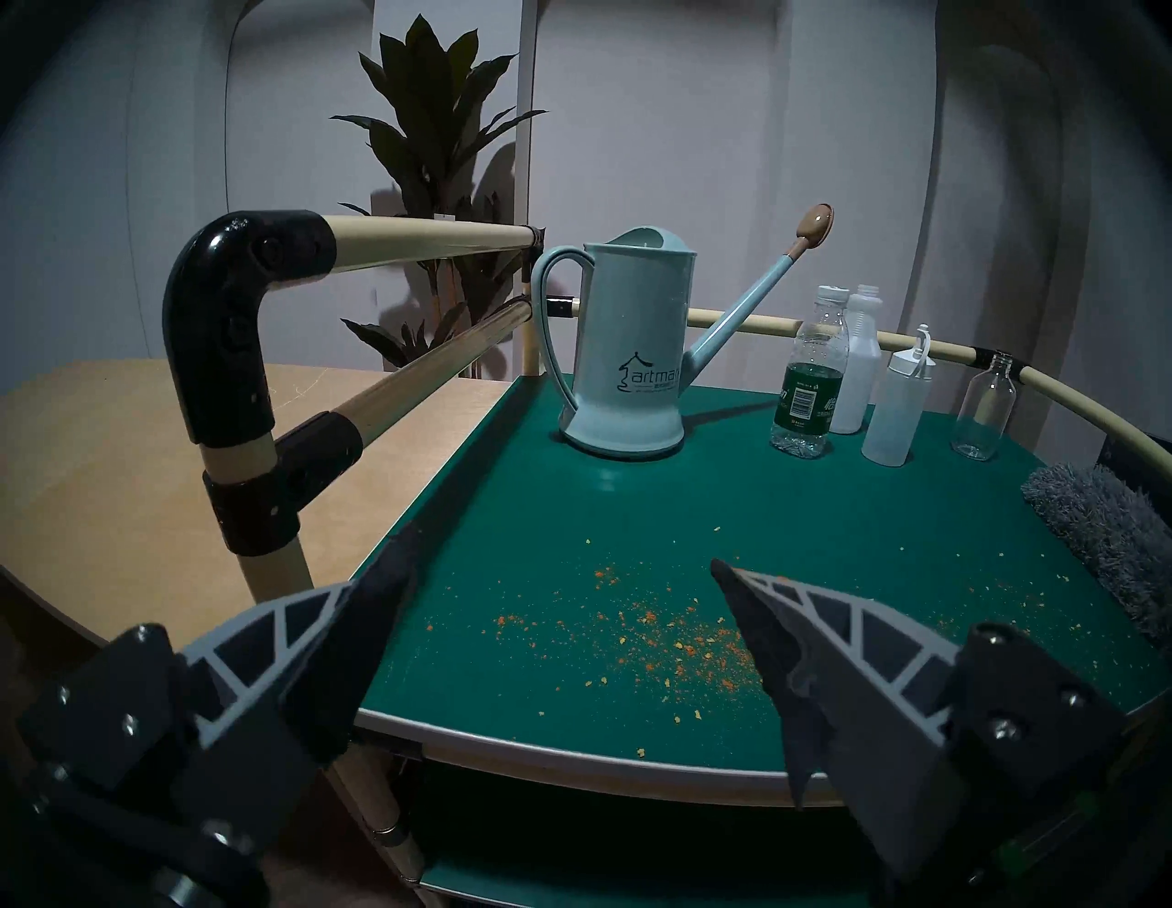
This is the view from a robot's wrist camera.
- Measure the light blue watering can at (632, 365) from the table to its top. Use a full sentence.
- The light blue watering can at (632, 365) rises 210mm from the table.
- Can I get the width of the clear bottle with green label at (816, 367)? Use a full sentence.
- Measured across, the clear bottle with green label at (816, 367) comes to 59mm.
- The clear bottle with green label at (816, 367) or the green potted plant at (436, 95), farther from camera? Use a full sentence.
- Looking at the clear bottle with green label at (816, 367) and the green potted plant at (436, 95), the one further back is the green potted plant.
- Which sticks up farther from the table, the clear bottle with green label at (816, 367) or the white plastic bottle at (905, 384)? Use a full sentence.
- Of the clear bottle with green label at (816, 367) and the white plastic bottle at (905, 384), the clear bottle with green label is taller.
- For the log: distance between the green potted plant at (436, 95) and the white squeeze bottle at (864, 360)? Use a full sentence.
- The green potted plant at (436, 95) and the white squeeze bottle at (864, 360) sit about 1177mm from each other.
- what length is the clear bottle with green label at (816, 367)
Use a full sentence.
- The span of the clear bottle with green label at (816, 367) along its longest direction is 184mm.
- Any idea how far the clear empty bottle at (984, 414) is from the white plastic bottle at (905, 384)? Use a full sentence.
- The estimated distance from the white plastic bottle at (905, 384) to the clear empty bottle at (984, 414) is 174mm.
